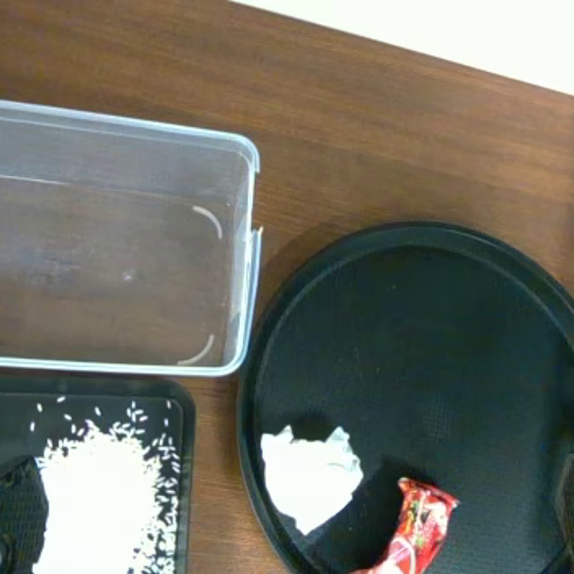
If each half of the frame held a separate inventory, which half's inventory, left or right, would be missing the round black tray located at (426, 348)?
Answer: left
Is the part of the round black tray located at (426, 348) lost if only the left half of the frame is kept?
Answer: yes
